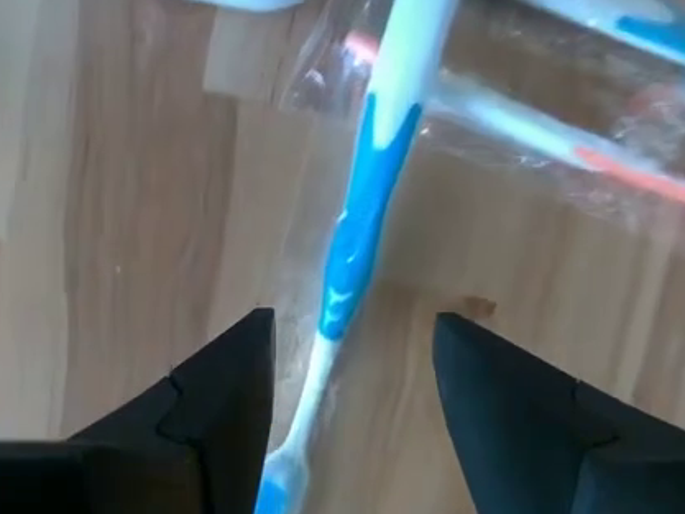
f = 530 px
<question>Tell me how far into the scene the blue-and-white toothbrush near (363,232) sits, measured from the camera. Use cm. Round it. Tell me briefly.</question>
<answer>In this image, the depth of the blue-and-white toothbrush near (363,232) is roughly 13 cm.</answer>
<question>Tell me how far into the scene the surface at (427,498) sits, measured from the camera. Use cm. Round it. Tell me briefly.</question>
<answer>In this image, the depth of the surface at (427,498) is roughly 15 cm.</answer>
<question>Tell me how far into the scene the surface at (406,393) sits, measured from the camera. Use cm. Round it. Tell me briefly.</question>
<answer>In this image, the depth of the surface at (406,393) is roughly 14 cm.</answer>
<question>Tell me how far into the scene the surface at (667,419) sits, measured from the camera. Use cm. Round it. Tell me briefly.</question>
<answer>In this image, the depth of the surface at (667,419) is roughly 15 cm.</answer>
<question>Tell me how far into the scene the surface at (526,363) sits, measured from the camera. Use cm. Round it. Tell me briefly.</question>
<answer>In this image, the depth of the surface at (526,363) is roughly 8 cm.</answer>
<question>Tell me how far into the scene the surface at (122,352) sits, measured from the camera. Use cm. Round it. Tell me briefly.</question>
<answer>In this image, the depth of the surface at (122,352) is roughly 14 cm.</answer>
